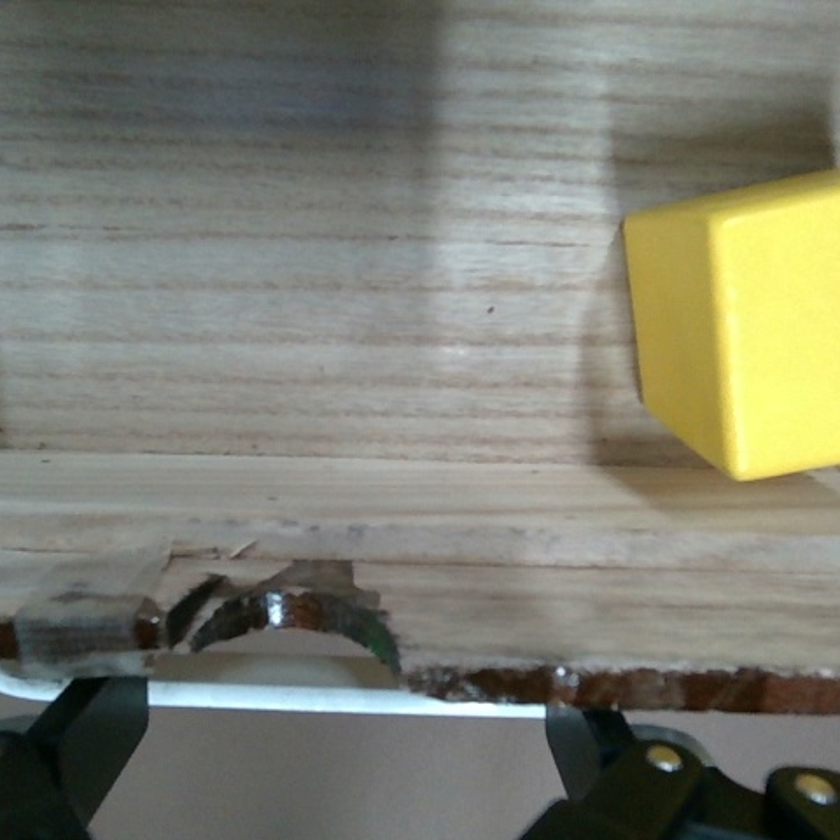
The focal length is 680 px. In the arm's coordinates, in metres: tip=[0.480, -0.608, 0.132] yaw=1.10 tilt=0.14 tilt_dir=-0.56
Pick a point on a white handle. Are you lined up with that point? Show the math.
White handle: pixel (347, 695)
Where the gripper would land: (342, 683)
Offset right in the image ~ 0.001 m
Offset up in the image ~ 0.000 m
Image right, in the arm's axes = (cos(yaw), sin(yaw)) = (cos(1.10), sin(1.10)) = (0.454, 0.891)
Image up, in the arm's axes = (-sin(yaw), cos(yaw)) = (-0.891, 0.454)
Move = offset right * image right + offset up * image up = 0.001 * (0.454, 0.891) + 0.000 * (-0.891, 0.454) = (0.000, 0.001) m
Target = tip + move = (0.480, -0.608) + (0.000, 0.001) = (0.480, -0.607) m
Length of the move = sqrt(0.000**2 + 0.001**2) = 0.001 m
Lined up (within 0.02 m)? 0.001 < 0.02, so yes
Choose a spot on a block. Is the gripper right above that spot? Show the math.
Block: pixel (791, 333)
Where the gripper would land: (342, 683)
Offset right in the image ~ 0.081 m
Offset up in the image ~ 0.085 m
Image right, in the arm's axes = (cos(yaw), sin(yaw)) = (cos(1.10), sin(1.10)) = (0.454, 0.891)
Image up, in the arm's axes = (-sin(yaw), cos(yaw)) = (-0.891, 0.454)
Move = offset right * image right + offset up * image up = 0.081 * (0.454, 0.891) + 0.085 * (-0.891, 0.454) = (-0.039, 0.111) m
Target = tip + move = (0.480, -0.608) + (-0.039, 0.111) = (0.441, -0.497) m
Length of the move = sqrt((-0.039)**2 + 0.111**2) = 0.118 m
Lined up (within 0.02 m)? 0.118 >= 0.02, so no
